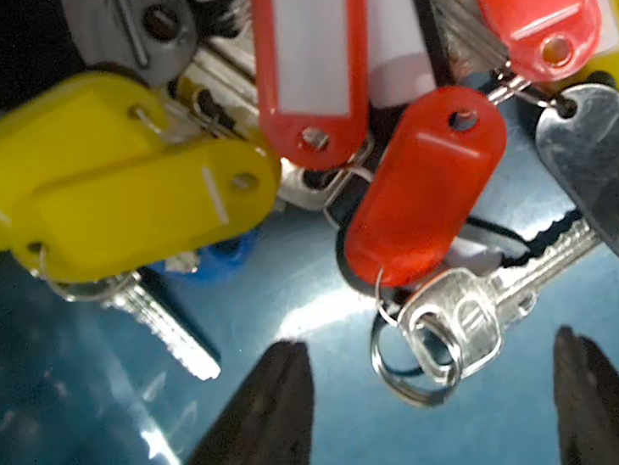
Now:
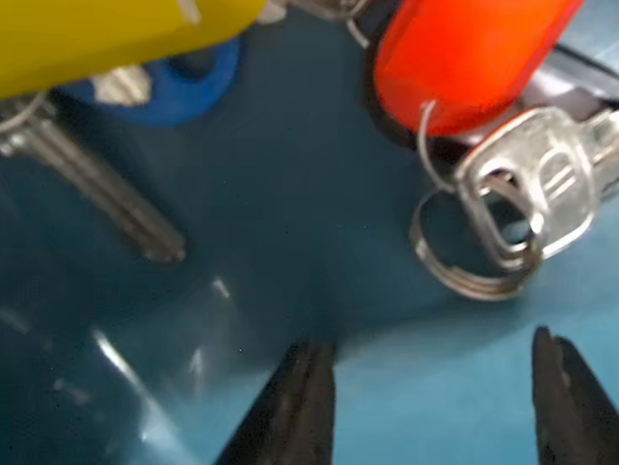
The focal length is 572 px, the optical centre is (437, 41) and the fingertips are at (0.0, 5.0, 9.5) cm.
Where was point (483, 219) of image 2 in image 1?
[419, 348]
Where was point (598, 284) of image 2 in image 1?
[519, 388]
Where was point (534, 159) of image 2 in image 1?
[452, 305]
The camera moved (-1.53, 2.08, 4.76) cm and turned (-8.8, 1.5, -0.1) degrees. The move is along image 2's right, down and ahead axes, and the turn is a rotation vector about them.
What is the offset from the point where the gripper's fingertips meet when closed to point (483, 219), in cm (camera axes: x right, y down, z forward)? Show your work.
Match in image 1: (419, 348)
Lens distortion: small
Corrected for the turn = (419, 348) rotated by (8.8, -1.5, 0.1) degrees = (405, 243)
Disparity in x = 405 − 483 = -78 px
Pixels from centre = 405 − 437 = -32 px
Depth = (focal length × move right − pixels from centre × move ahead) ÷ disparity = (572 × (-1.53) − (-32) × 4.76) ÷ (-78) = (-875.16 − (-152.32)) ÷ (-78) = -722.84 ÷ (-78) = 9.3 cm
Right of the camera ≈ 0.7 cm
Down from the camera ≈ 2.7 cm
From the fingertips = (right, down, depth) − fingertips = (0.7, 2.7, 9.3) − (0.0, 5.0, 9.5) = (0.7, -2.3, -0.2) cm
Would the fingertips close on that exact spot? no
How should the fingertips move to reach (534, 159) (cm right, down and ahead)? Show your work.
Match in image 1: (452, 305)
Lens distortion: small
Corrected for the turn = (452, 305) rotated by (8.8, -1.5, 0.1) degrees = (436, 205)
Disparity in x = 436 − 534 = -98 px
Pixels from centre = 436 − 437 = -1 px
Depth = (focal length × move right − pixels from centre × move ahead) ÷ disparity = (572 × (-1.53) − (-1) × 4.76) ÷ (-98) = (-875.16 − (-4.76)) ÷ (-98) = -870.4 ÷ (-98) = 8.9 cm
Right of the camera = (x − centre x) × depth ÷ focal length = (534 − 437) × 8.9 ÷ 572 = 1.5 cm
Down from the camera = (y − centre y) × depth ÷ focal length = (159 − 41) × 8.9 ÷ 572 = 1.8 cm
From the fingertips = (right, down, depth) − fingertips = (1.5, 1.8, 8.9) − (0.0, 5.0, 9.5) = (1.5, -3.2, -0.6) cm
Would the fingertips close on that exact spot? no
